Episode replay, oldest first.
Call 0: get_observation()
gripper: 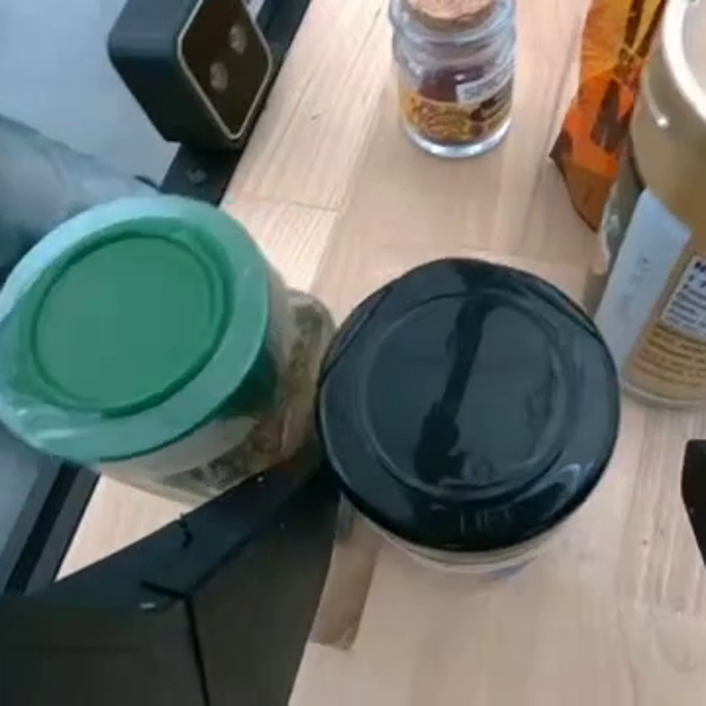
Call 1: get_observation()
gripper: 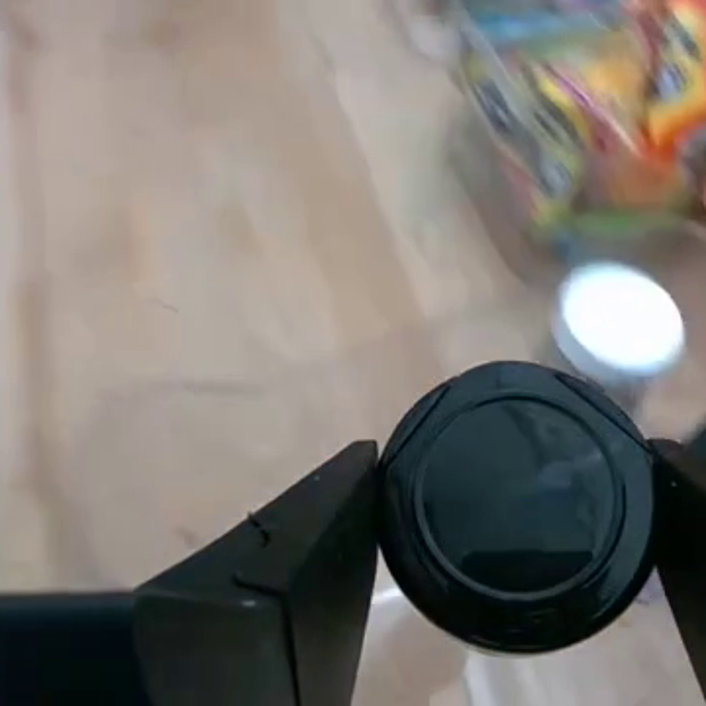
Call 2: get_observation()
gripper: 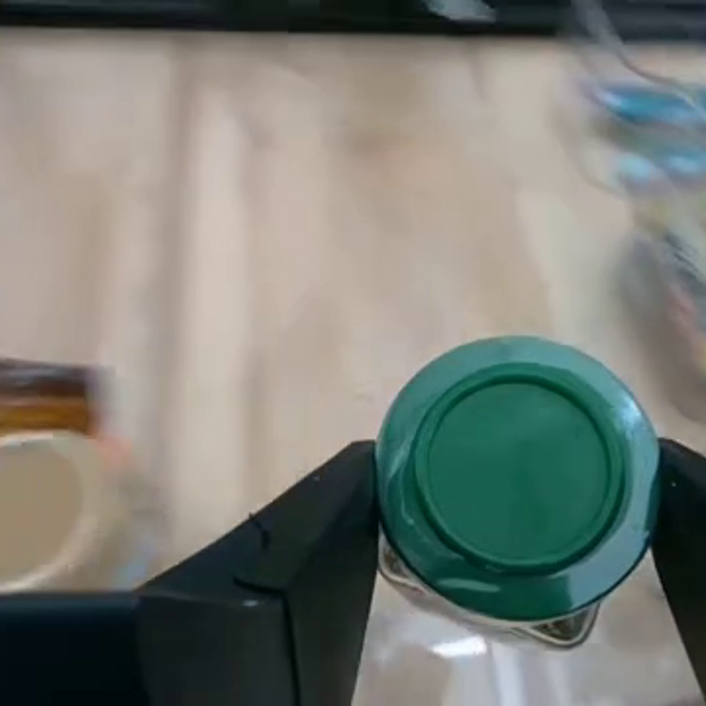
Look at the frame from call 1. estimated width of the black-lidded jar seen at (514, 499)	0.039 m
